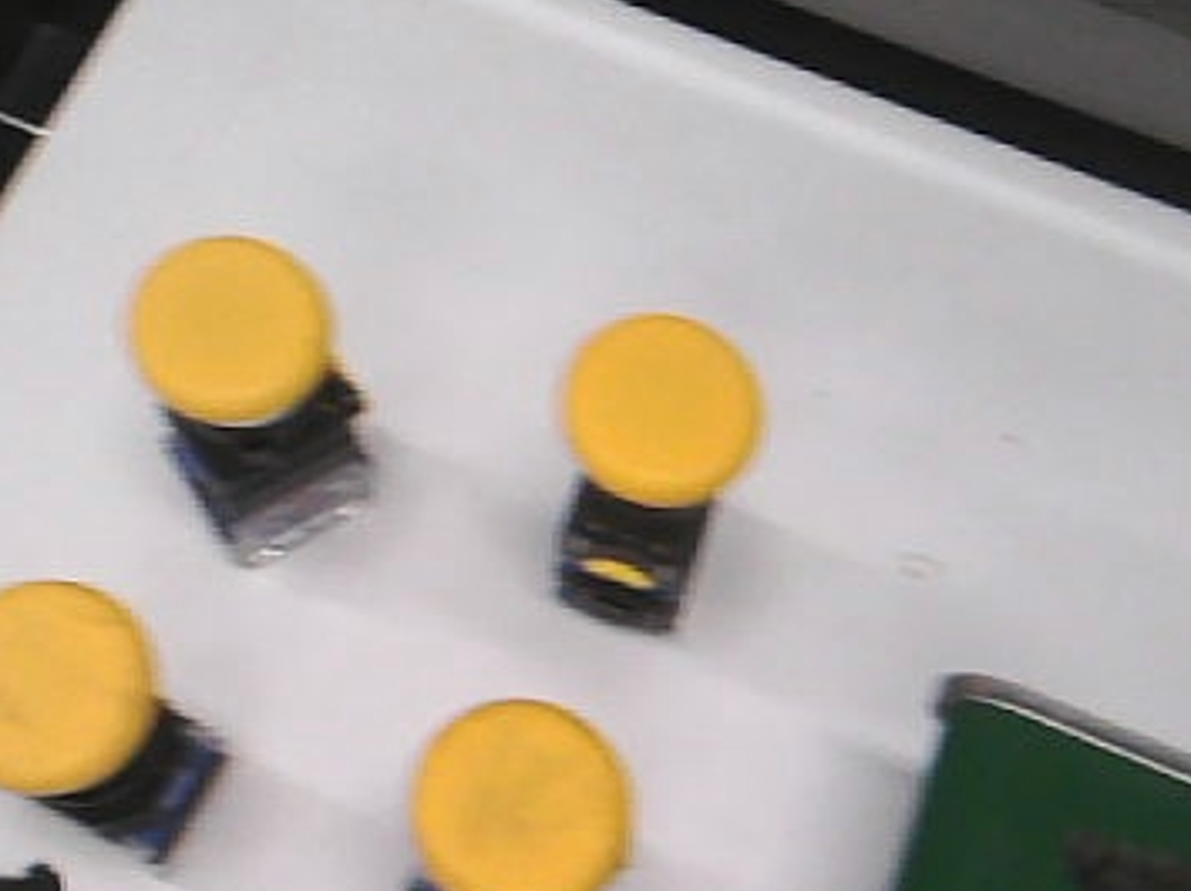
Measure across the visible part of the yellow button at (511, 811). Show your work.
Real span ≈ 3.6 cm
Edge pixels: (415, 811), (630, 811)
Span in pixels = 630 - 415 = 215 px
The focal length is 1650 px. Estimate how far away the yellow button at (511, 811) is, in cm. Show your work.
Depth = focal length * real span / span in pixels = 1650 * 3.6 / 215 = 27.6 cm
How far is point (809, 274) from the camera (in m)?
0.400
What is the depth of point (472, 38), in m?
0.421
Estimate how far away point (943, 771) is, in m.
0.290
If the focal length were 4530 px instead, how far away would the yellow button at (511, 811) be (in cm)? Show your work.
Depth = focal length * real span / span in pixels = 4530 * 3.6 / 215 = 75.9 cm
